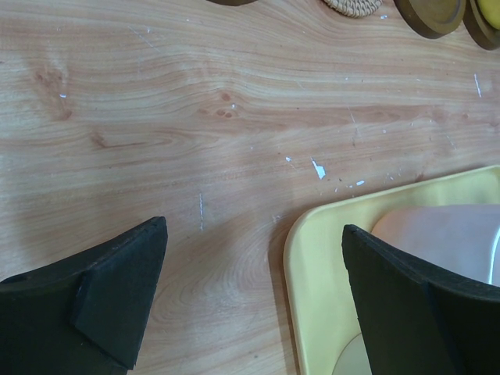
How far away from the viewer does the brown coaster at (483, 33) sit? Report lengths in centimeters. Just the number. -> 32.8
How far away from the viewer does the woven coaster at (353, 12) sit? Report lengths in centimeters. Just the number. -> 23.9
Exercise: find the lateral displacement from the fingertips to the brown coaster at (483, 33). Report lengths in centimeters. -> 24.3 right
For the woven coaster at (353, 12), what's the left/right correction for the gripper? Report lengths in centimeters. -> 7.5 right
